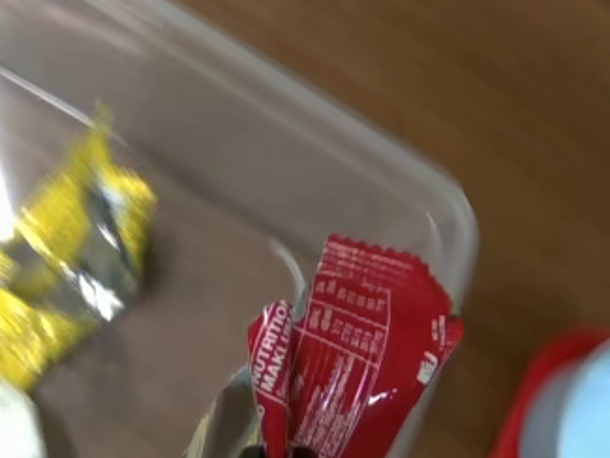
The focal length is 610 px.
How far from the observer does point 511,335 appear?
311mm

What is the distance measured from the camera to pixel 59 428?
0.242 metres

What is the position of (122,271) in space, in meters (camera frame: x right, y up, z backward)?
(-0.073, -0.017, -0.242)

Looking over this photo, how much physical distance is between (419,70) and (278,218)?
0.123m

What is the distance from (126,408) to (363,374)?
18.0cm

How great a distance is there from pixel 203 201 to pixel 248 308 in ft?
0.176

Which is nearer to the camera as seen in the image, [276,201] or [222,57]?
[222,57]

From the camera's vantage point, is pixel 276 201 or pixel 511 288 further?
pixel 511 288

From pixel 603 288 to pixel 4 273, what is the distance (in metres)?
0.296

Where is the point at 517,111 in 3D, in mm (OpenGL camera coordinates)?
(118, 65, -347)

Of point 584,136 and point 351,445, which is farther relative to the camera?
point 584,136

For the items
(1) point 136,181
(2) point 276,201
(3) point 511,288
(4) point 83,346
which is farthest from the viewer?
(3) point 511,288

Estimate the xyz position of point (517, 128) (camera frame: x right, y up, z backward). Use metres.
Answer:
(0.117, 0.055, -0.344)

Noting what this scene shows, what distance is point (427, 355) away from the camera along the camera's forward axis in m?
0.104

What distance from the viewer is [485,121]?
1.115 feet

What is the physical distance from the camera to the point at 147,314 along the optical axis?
263 millimetres

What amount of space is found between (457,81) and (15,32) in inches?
8.73

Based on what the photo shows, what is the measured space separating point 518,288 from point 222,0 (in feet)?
0.696

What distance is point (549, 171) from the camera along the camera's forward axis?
13.51 inches

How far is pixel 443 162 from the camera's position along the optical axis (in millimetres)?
326

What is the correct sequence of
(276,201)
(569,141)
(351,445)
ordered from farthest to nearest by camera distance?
(569,141) > (276,201) > (351,445)

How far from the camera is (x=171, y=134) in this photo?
262 mm

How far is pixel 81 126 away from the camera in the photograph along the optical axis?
275mm
